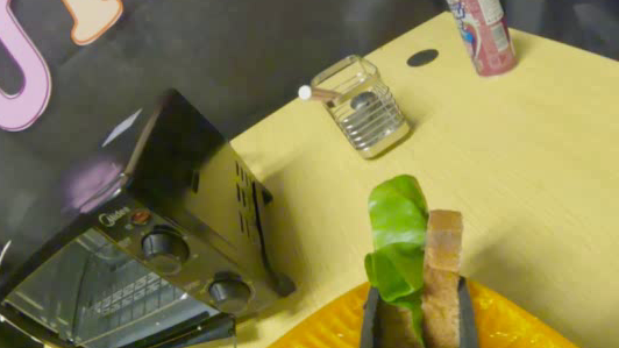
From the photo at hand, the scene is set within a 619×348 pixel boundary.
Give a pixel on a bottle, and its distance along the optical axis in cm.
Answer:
[477,14], 37.6 cm

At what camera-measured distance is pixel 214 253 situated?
296mm

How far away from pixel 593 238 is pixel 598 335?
0.089 metres

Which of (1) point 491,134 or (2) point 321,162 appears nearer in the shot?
(1) point 491,134

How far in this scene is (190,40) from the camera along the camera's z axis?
649 millimetres

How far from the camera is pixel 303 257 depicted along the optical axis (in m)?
0.404

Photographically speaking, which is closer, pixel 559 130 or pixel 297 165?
pixel 559 130

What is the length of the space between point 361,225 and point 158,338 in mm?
264

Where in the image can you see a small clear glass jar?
(367, 107)

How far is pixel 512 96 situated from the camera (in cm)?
38.3

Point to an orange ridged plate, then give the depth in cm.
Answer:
(524,346), 8.2 cm

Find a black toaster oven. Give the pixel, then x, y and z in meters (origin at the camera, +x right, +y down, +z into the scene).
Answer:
(153, 239), at (-0.118, 0.056, 0.263)

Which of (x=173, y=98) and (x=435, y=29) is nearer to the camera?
(x=173, y=98)

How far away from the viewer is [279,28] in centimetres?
67.0

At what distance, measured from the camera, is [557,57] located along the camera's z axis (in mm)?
381

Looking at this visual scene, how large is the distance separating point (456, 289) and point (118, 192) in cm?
22.5

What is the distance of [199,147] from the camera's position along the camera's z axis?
15.70 inches

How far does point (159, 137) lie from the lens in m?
0.332

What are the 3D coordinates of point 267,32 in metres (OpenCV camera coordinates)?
(-0.093, -0.296, 0.670)

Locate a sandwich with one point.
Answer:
(419, 285)

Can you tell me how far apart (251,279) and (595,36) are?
948mm

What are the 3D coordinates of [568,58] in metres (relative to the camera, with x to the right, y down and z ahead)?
(0.311, -0.162, 0.368)
